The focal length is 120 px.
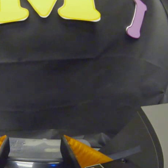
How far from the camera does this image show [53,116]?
24.24 inches

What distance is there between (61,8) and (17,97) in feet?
1.514

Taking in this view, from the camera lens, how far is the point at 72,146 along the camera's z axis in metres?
0.122

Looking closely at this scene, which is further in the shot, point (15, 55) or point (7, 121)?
point (7, 121)

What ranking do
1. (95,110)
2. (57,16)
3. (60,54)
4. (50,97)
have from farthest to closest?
(95,110)
(50,97)
(60,54)
(57,16)

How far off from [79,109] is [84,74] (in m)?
0.245

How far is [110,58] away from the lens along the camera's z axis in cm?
52.1

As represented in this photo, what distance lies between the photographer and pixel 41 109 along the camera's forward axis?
21.84 inches

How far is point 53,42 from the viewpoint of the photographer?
0.382 metres

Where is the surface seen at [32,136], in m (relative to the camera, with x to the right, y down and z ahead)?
(-0.326, 0.419, 0.675)

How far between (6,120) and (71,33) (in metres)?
0.602

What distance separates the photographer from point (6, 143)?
0.103 metres

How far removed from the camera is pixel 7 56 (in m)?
0.342

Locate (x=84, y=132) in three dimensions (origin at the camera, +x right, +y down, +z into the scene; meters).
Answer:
(0.030, 0.398, 0.814)

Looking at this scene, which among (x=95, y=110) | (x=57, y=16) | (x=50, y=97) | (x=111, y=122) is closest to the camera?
(x=57, y=16)

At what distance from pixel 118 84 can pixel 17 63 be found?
506 mm

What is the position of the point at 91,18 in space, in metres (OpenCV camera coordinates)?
(0.054, -0.267, 0.369)

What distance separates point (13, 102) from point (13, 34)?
351 mm

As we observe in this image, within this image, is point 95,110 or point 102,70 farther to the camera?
point 95,110

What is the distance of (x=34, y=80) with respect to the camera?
44.7cm

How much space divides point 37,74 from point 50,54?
0.105 metres

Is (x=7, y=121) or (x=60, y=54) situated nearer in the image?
(x=60, y=54)

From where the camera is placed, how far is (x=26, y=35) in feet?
1.074
